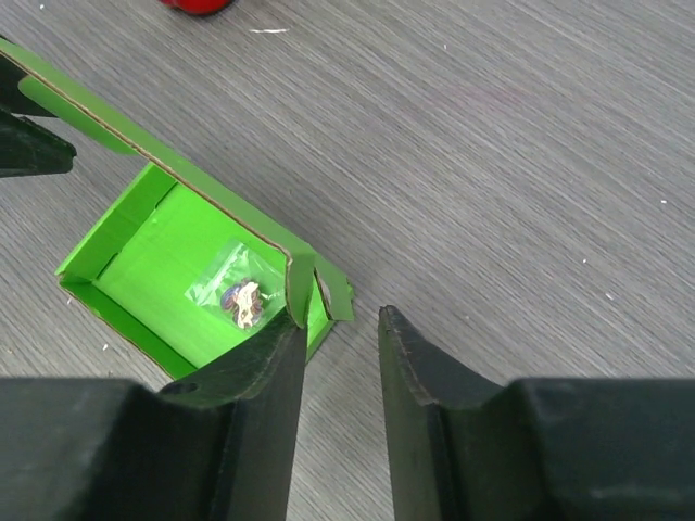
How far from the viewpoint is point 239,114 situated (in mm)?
256

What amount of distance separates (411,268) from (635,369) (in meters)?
0.12

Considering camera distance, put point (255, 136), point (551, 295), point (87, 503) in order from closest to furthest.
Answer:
point (87, 503), point (551, 295), point (255, 136)

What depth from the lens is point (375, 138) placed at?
248 mm

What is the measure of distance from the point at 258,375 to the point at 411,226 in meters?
0.16

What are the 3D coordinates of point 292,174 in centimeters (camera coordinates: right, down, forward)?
(-3.2, -4.9, 24.4)

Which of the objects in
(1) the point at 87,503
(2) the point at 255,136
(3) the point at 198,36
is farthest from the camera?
(3) the point at 198,36

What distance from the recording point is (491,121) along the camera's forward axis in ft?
0.81

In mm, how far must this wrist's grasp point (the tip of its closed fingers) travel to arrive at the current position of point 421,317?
82

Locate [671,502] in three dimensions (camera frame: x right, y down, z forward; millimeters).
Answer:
(23, 17, 29)

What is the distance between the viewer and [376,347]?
0.712 feet

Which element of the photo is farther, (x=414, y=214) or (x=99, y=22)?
(x=99, y=22)

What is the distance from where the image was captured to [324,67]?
10.31 inches

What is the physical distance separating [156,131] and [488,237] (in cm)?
20.4

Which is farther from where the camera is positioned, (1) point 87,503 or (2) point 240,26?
(2) point 240,26

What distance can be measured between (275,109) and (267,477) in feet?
0.74

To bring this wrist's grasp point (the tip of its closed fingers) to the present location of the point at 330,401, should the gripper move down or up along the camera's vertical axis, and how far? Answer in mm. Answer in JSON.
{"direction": "down", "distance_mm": 52}

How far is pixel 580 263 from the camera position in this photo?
22.3 centimetres

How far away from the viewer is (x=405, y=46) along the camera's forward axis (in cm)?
26.3

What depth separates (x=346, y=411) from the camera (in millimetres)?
210

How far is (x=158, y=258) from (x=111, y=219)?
31 mm

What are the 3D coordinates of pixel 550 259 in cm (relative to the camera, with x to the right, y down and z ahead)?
(10.7, 0.0, 22.5)

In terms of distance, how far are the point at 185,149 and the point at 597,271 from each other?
9.49 inches

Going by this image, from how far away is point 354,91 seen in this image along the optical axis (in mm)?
256

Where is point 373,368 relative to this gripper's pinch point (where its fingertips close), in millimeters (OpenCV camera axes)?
(15, 37, 65)

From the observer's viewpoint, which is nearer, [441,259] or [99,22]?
[441,259]

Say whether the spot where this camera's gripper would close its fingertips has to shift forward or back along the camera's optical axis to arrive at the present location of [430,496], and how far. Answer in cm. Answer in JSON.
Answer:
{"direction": "back", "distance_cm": 8.6}
